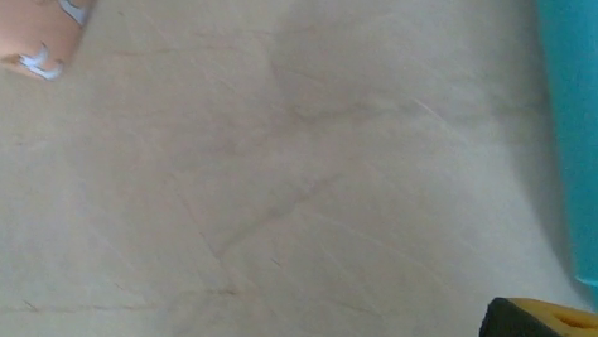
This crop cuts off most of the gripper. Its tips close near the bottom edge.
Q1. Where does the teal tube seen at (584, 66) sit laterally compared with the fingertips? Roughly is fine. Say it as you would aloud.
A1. Right: twelve centimetres.

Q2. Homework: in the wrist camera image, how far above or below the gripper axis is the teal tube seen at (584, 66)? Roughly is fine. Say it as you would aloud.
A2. Up: two centimetres.

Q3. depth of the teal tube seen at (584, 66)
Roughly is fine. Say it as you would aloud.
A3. Seventeen centimetres.

